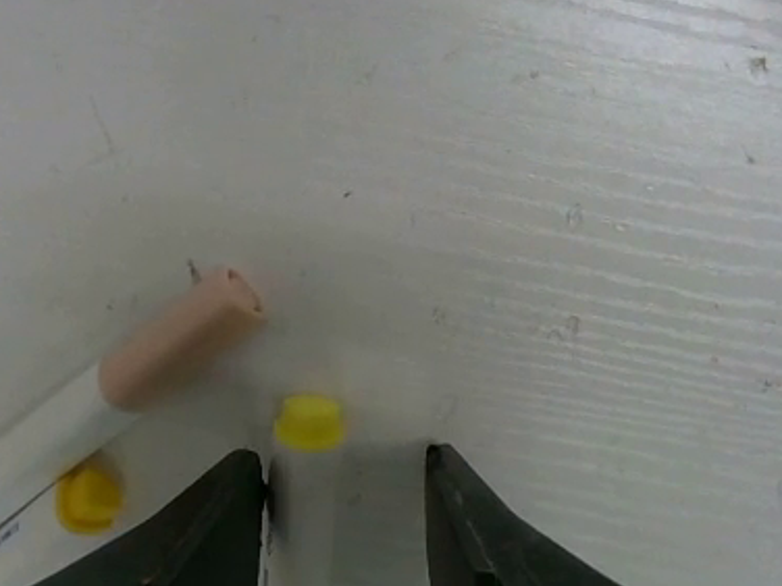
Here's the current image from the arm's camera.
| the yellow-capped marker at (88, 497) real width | 1.2 cm |
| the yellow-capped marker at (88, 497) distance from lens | 15.5 cm |
